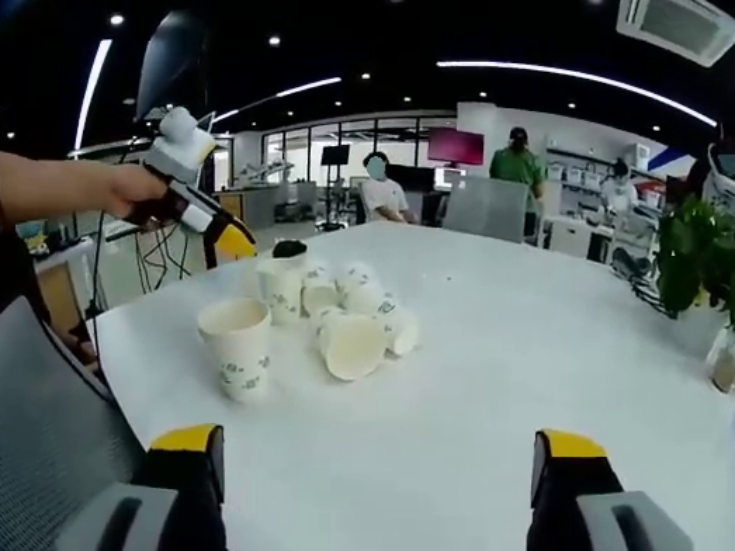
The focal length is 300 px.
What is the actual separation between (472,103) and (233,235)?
5.613 meters

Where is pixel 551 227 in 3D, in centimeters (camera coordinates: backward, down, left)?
(-240.2, -48.3, -174.2)

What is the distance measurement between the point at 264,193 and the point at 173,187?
505.0cm

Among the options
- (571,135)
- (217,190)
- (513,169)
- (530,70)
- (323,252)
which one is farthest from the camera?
(217,190)

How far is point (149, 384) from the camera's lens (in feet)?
0.871

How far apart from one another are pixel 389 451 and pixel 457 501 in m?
0.073

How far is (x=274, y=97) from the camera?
14.015 feet

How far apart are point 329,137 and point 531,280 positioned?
559.4 cm

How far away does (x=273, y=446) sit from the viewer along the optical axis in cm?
21.7

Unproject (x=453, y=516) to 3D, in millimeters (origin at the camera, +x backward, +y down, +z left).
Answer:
(-154, 173, -61)

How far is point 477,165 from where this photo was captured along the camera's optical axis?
287.0 centimetres

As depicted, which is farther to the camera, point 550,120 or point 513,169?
point 550,120

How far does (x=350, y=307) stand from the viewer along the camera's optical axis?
38.1 centimetres

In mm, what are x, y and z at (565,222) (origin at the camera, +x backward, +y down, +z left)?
(-2326, -526, -1870)

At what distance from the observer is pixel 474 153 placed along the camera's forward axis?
283.5cm

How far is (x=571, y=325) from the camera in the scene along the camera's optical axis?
43.1 cm

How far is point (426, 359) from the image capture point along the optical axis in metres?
0.352

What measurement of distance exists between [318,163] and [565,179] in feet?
14.961

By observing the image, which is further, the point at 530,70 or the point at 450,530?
the point at 530,70

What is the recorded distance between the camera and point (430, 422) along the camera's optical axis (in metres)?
0.251

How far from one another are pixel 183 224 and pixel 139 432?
0.231 m

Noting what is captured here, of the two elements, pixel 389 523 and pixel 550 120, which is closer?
pixel 389 523

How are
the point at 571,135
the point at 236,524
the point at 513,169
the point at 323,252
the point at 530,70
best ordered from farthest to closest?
the point at 571,135 > the point at 530,70 > the point at 513,169 > the point at 323,252 > the point at 236,524
